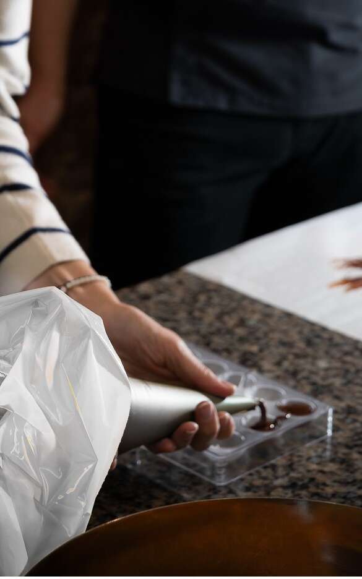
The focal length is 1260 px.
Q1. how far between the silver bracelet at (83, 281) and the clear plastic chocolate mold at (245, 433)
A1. 18.9 cm

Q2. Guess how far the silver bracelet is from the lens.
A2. 102.4 cm

